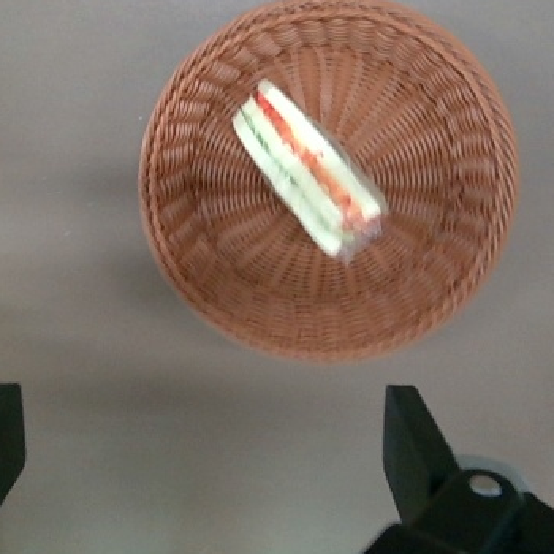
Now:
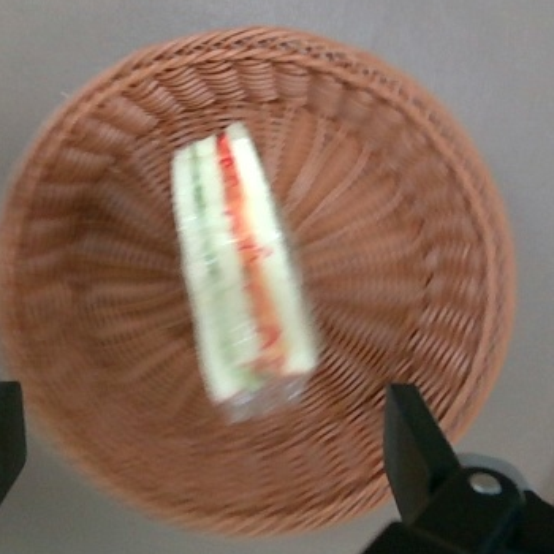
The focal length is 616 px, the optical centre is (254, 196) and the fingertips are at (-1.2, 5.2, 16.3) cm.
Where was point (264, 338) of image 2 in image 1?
[343, 205]
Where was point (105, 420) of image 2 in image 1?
[273, 315]
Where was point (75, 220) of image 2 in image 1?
[188, 196]
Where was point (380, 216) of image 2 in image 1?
[391, 93]
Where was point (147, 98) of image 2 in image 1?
[198, 93]
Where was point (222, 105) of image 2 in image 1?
[247, 73]
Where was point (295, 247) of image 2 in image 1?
[341, 143]
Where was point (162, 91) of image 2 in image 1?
[204, 84]
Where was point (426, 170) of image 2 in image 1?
[405, 47]
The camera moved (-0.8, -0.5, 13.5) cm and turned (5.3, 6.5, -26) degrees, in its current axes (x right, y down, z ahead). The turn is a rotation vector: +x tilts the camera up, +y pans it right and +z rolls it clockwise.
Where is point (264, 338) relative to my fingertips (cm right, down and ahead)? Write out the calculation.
Same point in image 1: (343, 205)
Lens distortion: small
With the camera's turn undone = (343, 205) rotated by (-5.3, -6.5, 26) degrees = (250, 283)
Parallax in y = 283 - 338 = -55 px
Pixels from centre = 283 - 196 = 87 px
Depth = (focal length × move down - pixels from centre × move ahead) / parallax = (616 × (-0.5) - 87 × 13.5) / (-55) = (-308 - 1174.5) / (-55) = -1482.5 / (-55) = 27.0 cm
Right of the camera = (x - centre x) × depth / focal length = (264 - 254) × 27.0 / 616 = 0.4 cm
Down from the camera = (y - centre y) × depth / focal length = (338 - 196) × 27.0 / 616 = 6.2 cm
Offset = (right, down, depth) - fingertips = (0.4, 6.2, 27.0) - (-1.2, 5.2, 16.3) = (1.6, 1.0, 10.7) cm
Between the fingers? no
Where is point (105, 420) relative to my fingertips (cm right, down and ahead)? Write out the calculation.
Same point in image 1: (273, 315)
Lens distortion: small
With the camera's turn undone = (273, 315) rotated by (-5.3, -6.5, 26) degrees = (136, 355)
Parallax in y = 355 - 420 = -65 px
Pixels from centre = 355 - 196 = 159 px
Depth = (focal length × move down - pixels from centre × move ahead) / parallax = (616 × (-0.5) - 159 × 13.5) / (-65) = (-308 - 2146.5) / (-65) = -2454.5 / (-65) = 37.8 cm
Right of the camera = (x - centre x) × depth / focal length = (105 - 254) × 37.8 / 616 = -9.1 cm
Down from the camera = (y - centre y) × depth / focal length = (420 - 196) × 37.8 / 616 = 13.7 cm
Offset = (right, down, depth) - fingertips = (-9.1, 13.7, 37.8) - (-1.2, 5.2, 16.3) = (-7.9, 8.5, 21.5) cm
Between the fingers? no
